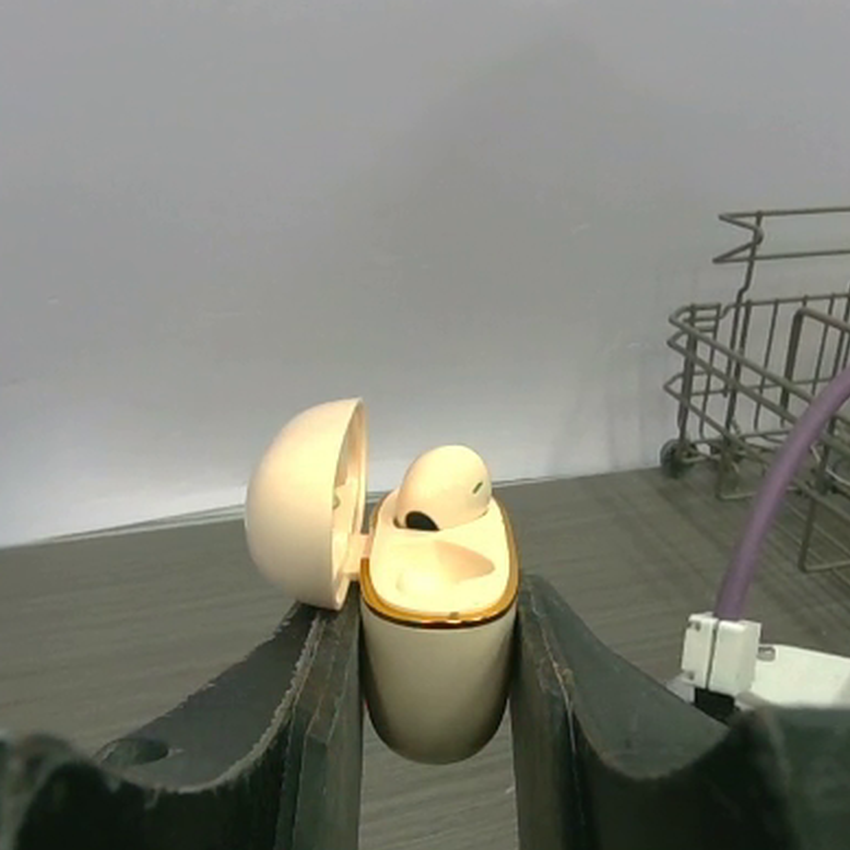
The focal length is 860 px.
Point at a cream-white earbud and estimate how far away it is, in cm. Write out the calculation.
Position in the image: (444, 492)
Opposite edges: (400, 488), (490, 488)
Span in the image = 490 - 400 = 90 px
True span ≈ 1.5 cm
Distance = focal length * true span / span in the image = 860 * 1.5 / 90 = 14.3 cm
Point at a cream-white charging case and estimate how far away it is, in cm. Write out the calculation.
Position in the image: (435, 588)
Opposite edges: (293, 418), (503, 708)
Span in the image = sqrt((503 - 293)^2 + (708 - 418)^2) = 358 px
True span ≈ 5.1 cm
Distance = focal length * true span / span in the image = 860 * 5.1 / 358 = 12.3 cm
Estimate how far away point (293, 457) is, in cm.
11.6
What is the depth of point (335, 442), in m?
0.120
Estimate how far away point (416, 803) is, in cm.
43.9
